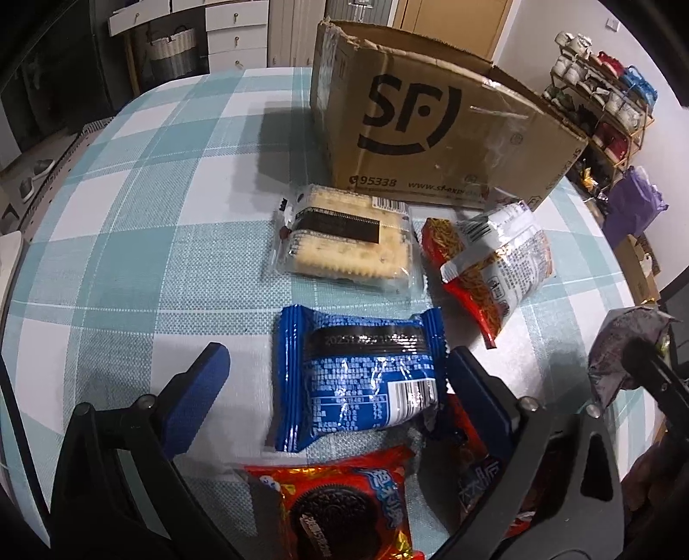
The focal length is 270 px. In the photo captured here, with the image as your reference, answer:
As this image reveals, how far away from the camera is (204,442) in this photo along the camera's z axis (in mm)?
106

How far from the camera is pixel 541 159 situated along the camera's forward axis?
0.531 ft

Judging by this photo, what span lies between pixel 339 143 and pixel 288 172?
0.069 meters

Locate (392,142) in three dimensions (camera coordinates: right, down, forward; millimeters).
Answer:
(35, -83, 156)

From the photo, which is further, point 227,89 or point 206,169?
point 227,89

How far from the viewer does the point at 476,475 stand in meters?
0.088

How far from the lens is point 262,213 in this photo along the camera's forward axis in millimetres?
189

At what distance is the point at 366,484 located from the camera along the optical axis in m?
0.085

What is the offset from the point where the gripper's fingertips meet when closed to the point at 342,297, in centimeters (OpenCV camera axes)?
(0.3, -1.8, 3.3)

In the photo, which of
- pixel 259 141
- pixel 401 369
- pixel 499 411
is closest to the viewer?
pixel 499 411

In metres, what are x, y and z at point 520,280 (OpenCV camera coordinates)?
(0.113, 0.006, 0.137)

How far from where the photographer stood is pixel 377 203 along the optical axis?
0.600ft

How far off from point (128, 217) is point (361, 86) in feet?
0.679

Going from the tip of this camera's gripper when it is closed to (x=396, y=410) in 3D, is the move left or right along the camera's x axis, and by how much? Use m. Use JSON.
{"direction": "right", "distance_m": 0.026}

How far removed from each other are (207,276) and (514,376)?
22.2cm

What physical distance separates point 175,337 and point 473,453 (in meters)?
0.176

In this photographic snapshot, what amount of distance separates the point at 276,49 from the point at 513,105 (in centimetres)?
182.2

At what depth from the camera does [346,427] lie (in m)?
0.098

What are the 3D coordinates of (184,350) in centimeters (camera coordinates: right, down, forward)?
(-8.9, 4.6, 13.1)

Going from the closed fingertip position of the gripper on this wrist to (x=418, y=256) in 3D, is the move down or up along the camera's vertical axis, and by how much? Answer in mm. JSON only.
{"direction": "up", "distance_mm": 44}

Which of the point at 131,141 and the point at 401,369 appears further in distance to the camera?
the point at 131,141

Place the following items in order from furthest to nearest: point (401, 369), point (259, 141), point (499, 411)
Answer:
point (259, 141), point (401, 369), point (499, 411)

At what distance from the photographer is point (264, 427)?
117 mm

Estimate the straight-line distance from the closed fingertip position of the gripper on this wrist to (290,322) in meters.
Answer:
0.026

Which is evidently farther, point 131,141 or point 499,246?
point 131,141

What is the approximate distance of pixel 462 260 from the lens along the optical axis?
0.504 feet

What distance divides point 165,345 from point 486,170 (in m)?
0.259
